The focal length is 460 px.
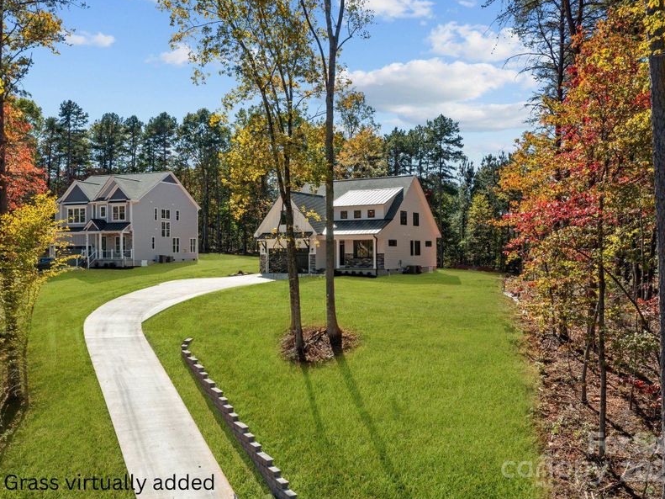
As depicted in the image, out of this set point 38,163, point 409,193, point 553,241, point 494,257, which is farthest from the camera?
point 38,163

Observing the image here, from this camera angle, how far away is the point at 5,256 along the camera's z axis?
37.0 feet

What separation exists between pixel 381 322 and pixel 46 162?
57800mm

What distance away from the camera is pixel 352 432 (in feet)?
29.2

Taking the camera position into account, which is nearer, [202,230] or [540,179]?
[540,179]

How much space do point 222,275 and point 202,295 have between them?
1074cm

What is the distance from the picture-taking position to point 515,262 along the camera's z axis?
4197cm

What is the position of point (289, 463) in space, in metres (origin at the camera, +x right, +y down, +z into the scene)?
(-0.78, 3.86, 8.29)

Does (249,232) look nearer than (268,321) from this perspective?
No

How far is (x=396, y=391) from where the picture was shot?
33.4 feet

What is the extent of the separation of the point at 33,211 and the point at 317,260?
811 inches

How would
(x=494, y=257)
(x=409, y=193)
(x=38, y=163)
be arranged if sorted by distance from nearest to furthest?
(x=409, y=193) < (x=494, y=257) < (x=38, y=163)

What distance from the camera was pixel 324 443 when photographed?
869 cm

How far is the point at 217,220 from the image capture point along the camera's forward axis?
57.0 metres

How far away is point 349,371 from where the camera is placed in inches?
451

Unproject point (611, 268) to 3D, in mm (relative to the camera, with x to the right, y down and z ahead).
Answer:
(4998, 347, 8221)

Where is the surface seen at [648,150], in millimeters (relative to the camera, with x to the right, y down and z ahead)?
(5189, -1628, 7536)

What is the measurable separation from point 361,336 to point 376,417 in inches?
169

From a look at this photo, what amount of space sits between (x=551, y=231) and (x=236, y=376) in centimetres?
815

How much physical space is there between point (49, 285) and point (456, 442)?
85.1ft

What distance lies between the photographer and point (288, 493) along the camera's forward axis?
7.31 meters

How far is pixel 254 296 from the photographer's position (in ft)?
65.9

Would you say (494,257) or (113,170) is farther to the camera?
(113,170)
